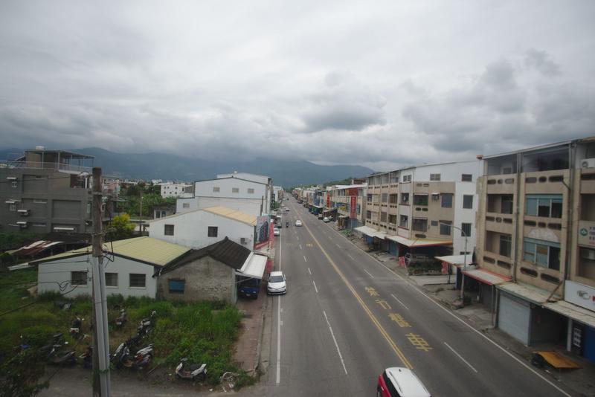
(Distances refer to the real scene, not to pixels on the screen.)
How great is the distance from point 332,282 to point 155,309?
16104mm

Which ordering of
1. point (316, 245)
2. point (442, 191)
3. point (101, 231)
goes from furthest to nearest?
point (316, 245) → point (442, 191) → point (101, 231)

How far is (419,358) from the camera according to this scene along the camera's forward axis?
51.5 ft

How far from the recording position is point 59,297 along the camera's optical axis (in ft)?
66.5

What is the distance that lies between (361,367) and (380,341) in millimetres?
3143

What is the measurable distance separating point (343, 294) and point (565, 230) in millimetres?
15249

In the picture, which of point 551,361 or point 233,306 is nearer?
point 551,361

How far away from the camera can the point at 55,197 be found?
38875 mm

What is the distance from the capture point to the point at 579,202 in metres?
15.9

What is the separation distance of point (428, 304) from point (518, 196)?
10.2 meters

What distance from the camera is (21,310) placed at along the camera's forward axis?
59.6ft

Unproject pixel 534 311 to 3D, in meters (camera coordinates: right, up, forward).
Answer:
(13.32, -6.38, 17.62)

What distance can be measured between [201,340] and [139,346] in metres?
2.84

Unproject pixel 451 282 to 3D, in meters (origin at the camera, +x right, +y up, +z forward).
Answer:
(14.97, -8.19, 30.41)

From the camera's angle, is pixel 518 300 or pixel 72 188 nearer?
pixel 518 300

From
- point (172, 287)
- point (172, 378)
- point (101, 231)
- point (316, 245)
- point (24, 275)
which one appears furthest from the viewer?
point (316, 245)

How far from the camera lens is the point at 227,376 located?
13.6 m

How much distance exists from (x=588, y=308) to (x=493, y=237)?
8337mm

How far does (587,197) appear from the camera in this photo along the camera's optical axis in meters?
15.8

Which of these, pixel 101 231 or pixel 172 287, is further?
pixel 172 287

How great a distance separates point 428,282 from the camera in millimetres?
30406

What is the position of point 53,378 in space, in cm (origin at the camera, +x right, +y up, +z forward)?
(-1018, -751, 1306)

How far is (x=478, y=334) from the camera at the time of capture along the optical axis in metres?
19.2
